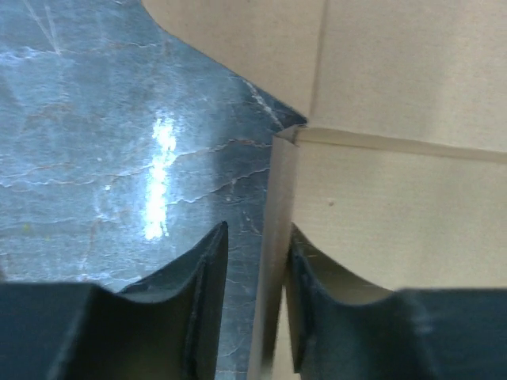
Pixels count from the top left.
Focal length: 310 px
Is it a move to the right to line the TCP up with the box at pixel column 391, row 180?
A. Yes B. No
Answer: A
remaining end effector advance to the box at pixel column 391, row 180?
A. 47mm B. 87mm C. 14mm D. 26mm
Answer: D
